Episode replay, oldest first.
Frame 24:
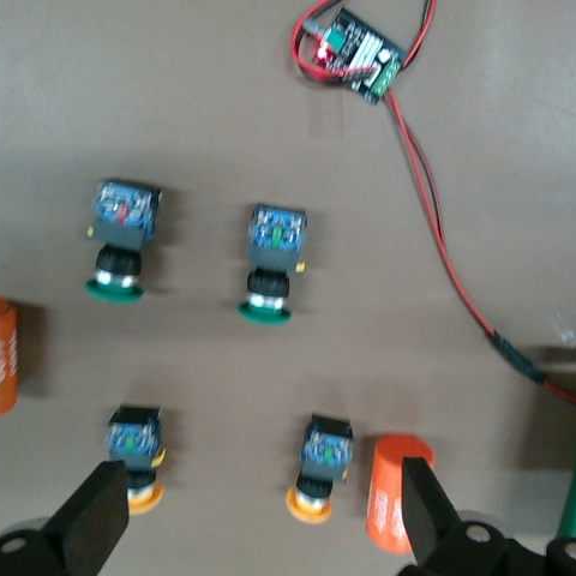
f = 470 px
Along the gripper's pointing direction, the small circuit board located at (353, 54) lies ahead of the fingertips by 134 mm.
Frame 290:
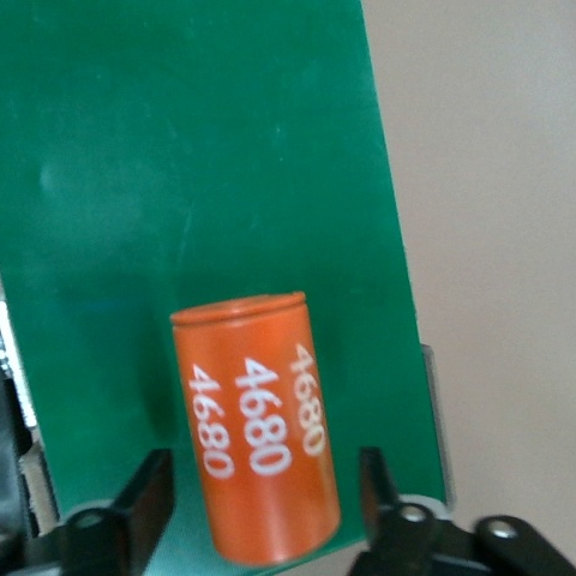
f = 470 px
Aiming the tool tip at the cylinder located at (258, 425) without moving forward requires 1 mm to the left and 26 mm up.
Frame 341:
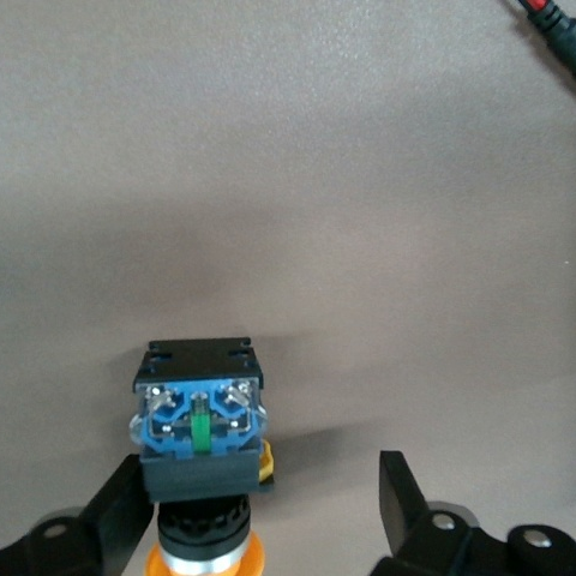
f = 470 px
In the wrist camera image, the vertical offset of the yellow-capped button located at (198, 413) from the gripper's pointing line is 32 mm up.
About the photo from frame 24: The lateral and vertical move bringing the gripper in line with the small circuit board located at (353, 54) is 45 mm to the right and 196 mm up.
